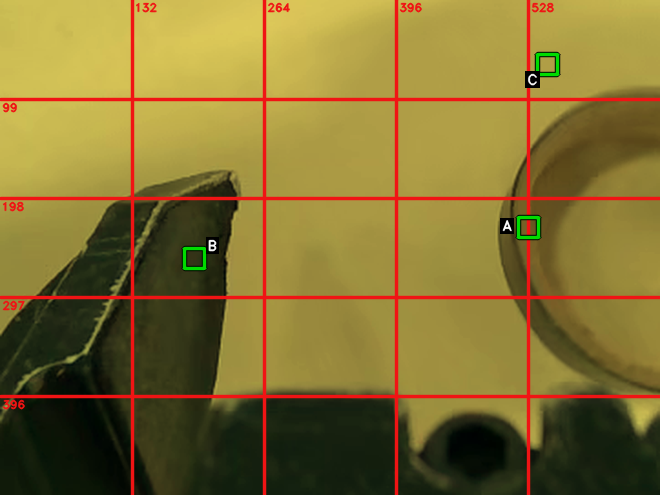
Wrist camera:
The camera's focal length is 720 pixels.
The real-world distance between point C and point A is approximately 3.5 cm.
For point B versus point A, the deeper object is point A.
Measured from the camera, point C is 14.1 cm away.
